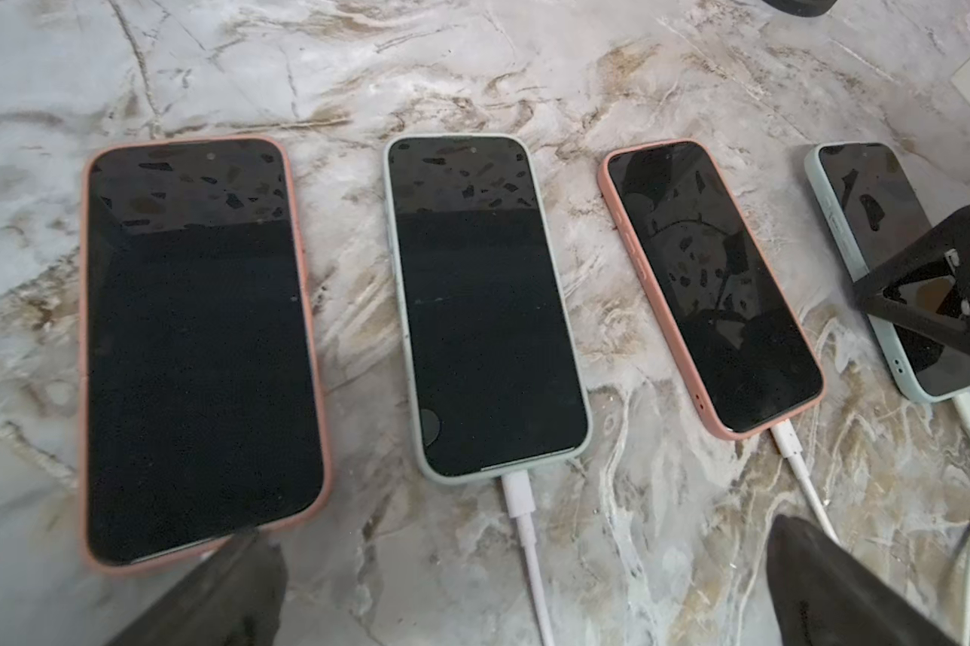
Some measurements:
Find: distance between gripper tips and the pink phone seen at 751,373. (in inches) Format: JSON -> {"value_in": 7.3}
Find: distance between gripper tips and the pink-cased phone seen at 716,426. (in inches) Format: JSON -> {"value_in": 6.4}
